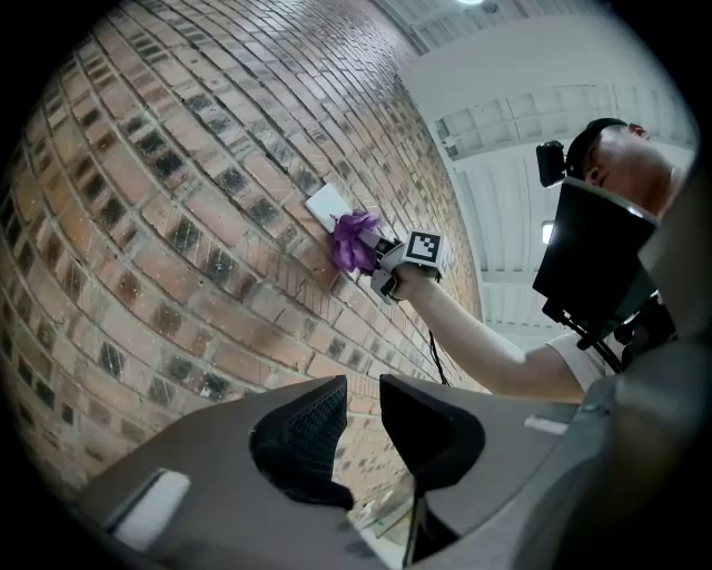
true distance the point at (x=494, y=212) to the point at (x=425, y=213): 118.4 cm.
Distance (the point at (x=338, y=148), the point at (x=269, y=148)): 19.1 cm.
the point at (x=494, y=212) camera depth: 124.9 cm.
